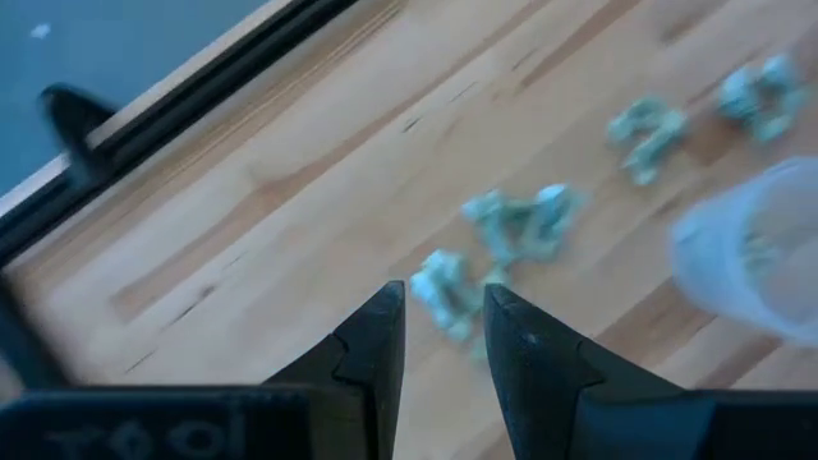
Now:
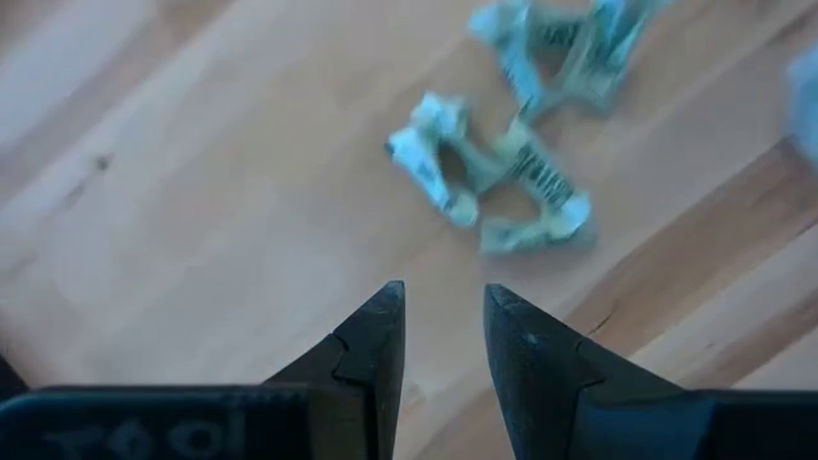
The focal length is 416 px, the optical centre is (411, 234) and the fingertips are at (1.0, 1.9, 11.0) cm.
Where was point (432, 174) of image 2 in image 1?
[439, 304]
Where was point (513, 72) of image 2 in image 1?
[489, 239]
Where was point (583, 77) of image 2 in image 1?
[534, 242]
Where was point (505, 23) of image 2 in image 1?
[485, 210]
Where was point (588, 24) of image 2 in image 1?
[535, 212]
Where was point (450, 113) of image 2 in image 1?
[452, 263]
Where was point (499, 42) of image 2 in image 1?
[479, 222]
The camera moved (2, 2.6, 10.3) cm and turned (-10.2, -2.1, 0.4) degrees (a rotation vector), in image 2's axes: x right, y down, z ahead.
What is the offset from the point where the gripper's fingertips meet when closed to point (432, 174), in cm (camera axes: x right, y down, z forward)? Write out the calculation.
Same point in image 1: (439, 304)
Lens distortion: small
With the camera's turn undone = (439, 304) rotated by (10.2, 2.1, -0.4) degrees = (454, 229)
Disparity in y = 229 − 174 = 55 px
Pixels from centre = 229 − 234 = -5 px
Depth = (focal length × move down − pixels from centre × move ahead) ÷ disparity = (416 × 2.6 − (-5) × 10.3) ÷ 55 = (1081.6 − (-51.5)) ÷ 55 = 1133.1 ÷ 55 = 20.6 cm
Right of the camera = (x − centre x) × depth ÷ focal length = (432 − 411) × 20.6 ÷ 416 = 1.0 cm
Down from the camera = (y − centre y) × depth ÷ focal length = (174 − 234) × 20.6 ÷ 416 = -3.0 cm
Offset = (right, down, depth) − fingertips = (1.0, -3.0, 20.6) − (1.0, 1.9, 11.0) = (0.0, -4.9, 9.6) cm
Would the fingertips close on that exact spot? no
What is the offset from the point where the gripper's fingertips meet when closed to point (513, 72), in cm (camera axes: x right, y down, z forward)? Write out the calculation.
Same point in image 1: (489, 239)
Lens distortion: small
With the camera's turn undone = (489, 239) rotated by (10.2, 2.1, -0.4) degrees = (506, 163)
Disparity in y = 163 − 72 = 91 px
Pixels from centre = 163 − 234 = -71 px
Depth = (focal length × move down − pixels from centre × move ahead) ÷ disparity = (416 × 2.6 − (-71) × 10.3) ÷ 91 = (1081.6 − (-731.3)) ÷ 91 = 1812.9 ÷ 91 = 19.9 cm
Right of the camera = (x − centre x) × depth ÷ focal length = (513 − 411) × 19.9 ÷ 416 = 4.9 cm
Down from the camera = (y − centre y) × depth ÷ focal length = (72 − 234) × 19.9 ÷ 416 = -7.7 cm
Offset = (right, down, depth) − fingertips = (4.9, -7.7, 19.9) − (1.0, 1.9, 11.0) = (3.9, -9.6, 8.9) cm
Would the fingertips close on that exact spot? no
